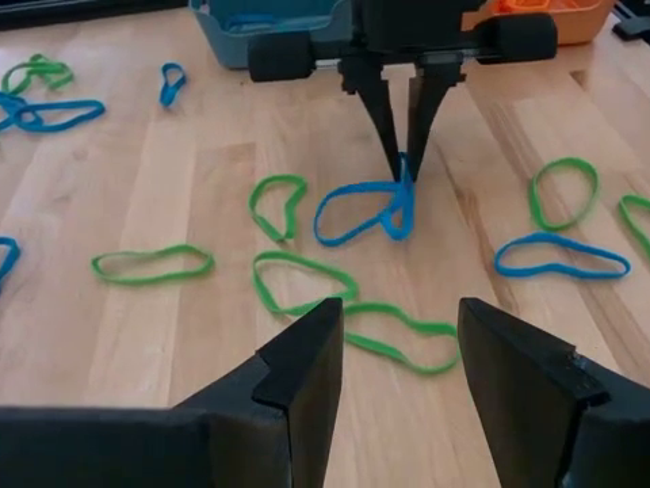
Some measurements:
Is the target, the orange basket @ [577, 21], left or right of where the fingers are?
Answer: The orange basket? right.
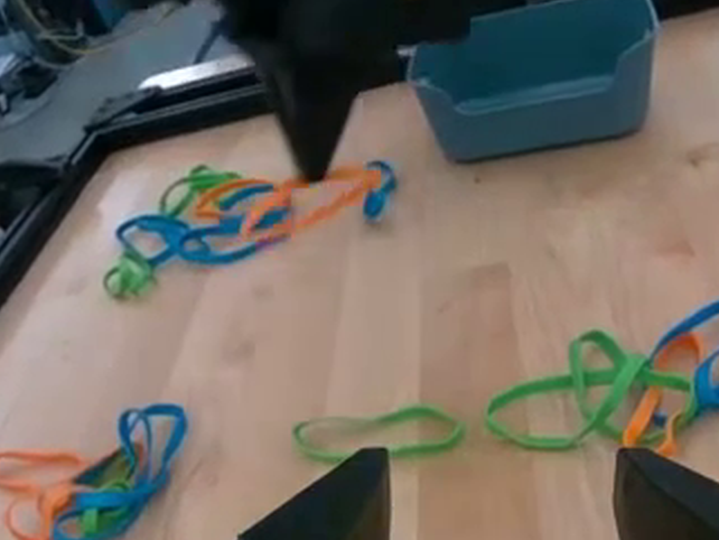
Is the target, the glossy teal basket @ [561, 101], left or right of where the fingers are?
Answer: The glossy teal basket? right.
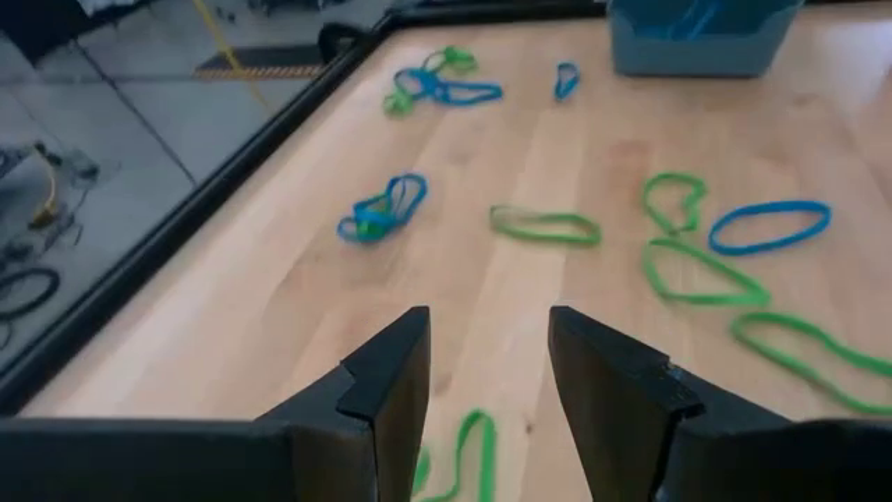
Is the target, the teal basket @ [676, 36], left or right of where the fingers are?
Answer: The teal basket? right.
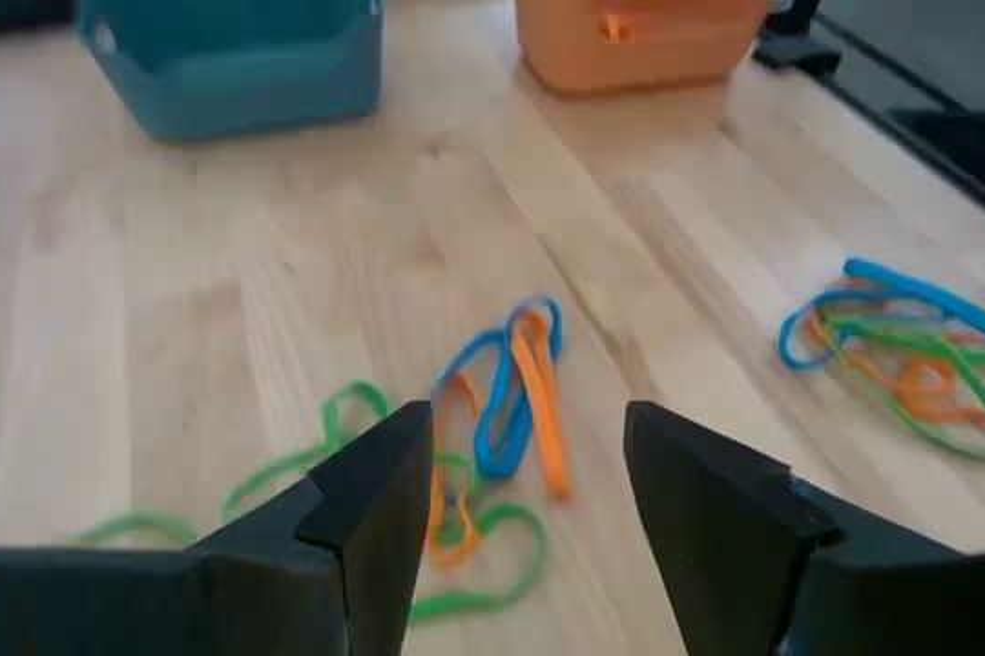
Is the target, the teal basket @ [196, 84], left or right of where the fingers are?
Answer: The teal basket? left.
